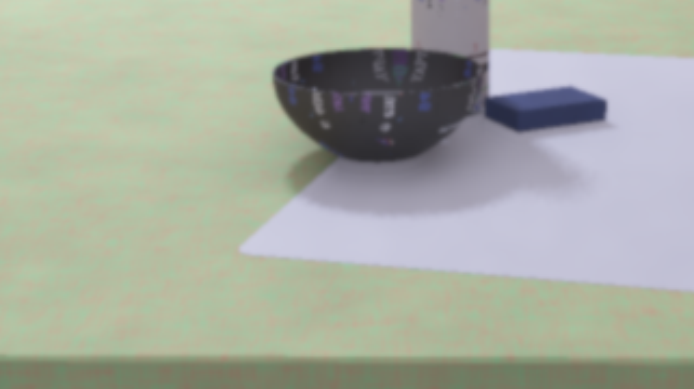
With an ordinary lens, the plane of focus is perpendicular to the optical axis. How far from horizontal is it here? 73°
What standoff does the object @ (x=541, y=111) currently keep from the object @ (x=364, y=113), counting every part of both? 3.9 centimeters
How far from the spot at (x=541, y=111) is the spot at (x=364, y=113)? 15.7 centimeters
